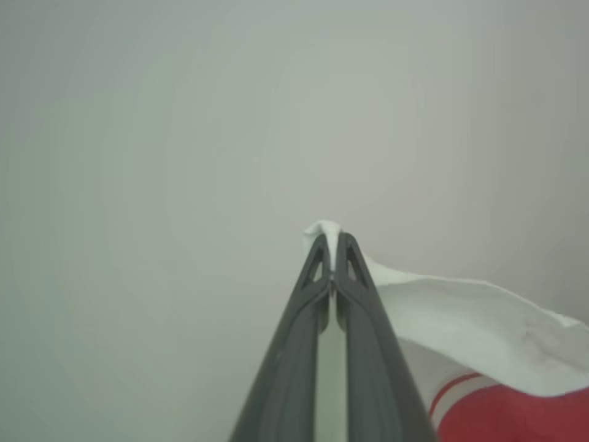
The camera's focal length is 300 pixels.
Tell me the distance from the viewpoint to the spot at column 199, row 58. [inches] 13.5 in
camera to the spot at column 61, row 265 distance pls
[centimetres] 34.5 cm
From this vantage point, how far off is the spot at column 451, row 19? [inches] 14.6 in
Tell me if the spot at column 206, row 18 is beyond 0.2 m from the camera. yes
